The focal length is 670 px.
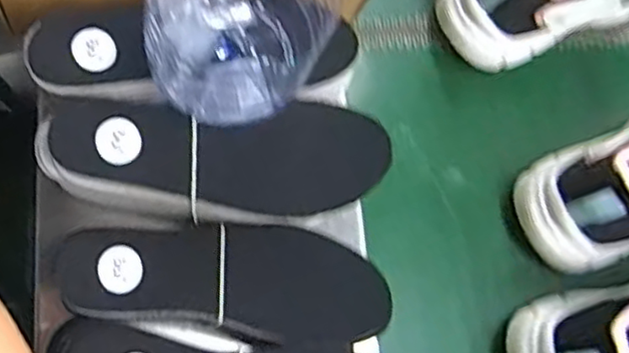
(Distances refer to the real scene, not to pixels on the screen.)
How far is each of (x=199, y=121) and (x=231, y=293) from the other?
11.2 centimetres

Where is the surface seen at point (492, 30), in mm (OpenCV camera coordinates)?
(138, -118, 566)

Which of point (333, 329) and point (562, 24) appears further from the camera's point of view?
point (562, 24)

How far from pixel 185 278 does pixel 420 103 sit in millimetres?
269

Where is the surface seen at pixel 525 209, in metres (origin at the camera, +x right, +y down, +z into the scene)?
(0.157, 0.024, 0.555)

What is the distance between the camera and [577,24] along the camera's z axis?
23.74 inches

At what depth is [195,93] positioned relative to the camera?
410mm

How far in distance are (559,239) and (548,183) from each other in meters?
0.044

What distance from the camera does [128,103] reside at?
1.335 ft

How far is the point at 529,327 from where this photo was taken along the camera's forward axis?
0.532 metres

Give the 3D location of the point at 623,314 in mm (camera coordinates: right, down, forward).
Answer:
(195, 88, 480)

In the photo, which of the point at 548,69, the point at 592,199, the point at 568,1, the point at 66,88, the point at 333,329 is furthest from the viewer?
the point at 548,69

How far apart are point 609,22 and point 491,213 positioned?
215 mm

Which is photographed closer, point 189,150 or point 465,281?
point 189,150

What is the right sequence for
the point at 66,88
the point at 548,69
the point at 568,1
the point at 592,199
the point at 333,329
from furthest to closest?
the point at 548,69 → the point at 568,1 → the point at 592,199 → the point at 333,329 → the point at 66,88

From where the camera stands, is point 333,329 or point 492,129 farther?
point 492,129

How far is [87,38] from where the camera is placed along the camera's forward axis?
41.2cm

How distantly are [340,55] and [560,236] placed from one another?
22.3 centimetres

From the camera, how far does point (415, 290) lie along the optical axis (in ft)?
1.708

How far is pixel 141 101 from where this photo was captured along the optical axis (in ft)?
1.345

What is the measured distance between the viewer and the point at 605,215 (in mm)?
493

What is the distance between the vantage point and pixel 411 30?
2.004 ft

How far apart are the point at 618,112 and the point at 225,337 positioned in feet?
1.281
